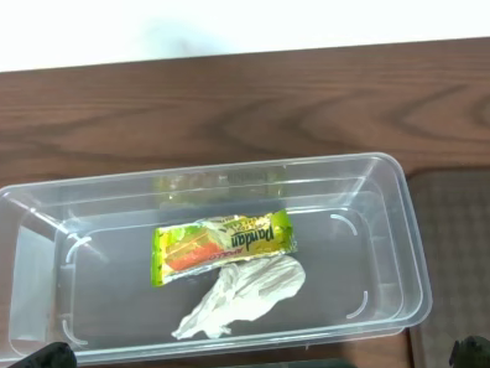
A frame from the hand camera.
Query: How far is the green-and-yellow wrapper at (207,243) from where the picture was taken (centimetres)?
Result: 37.2
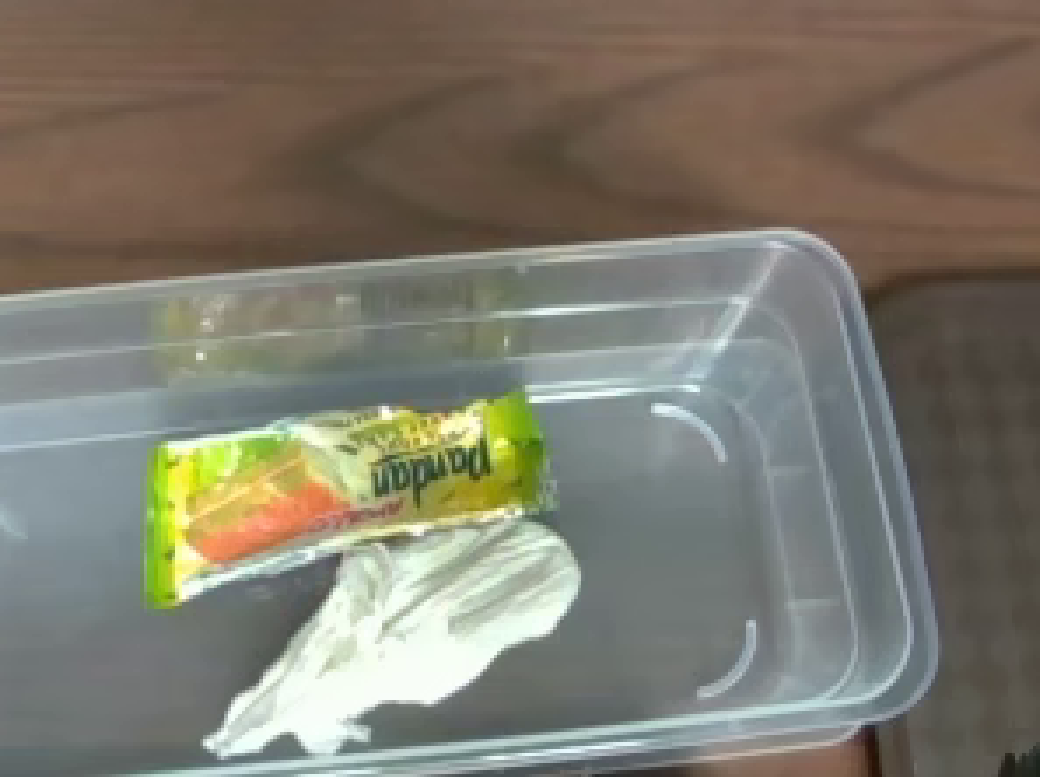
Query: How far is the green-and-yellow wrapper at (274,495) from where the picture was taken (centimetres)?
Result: 37.3
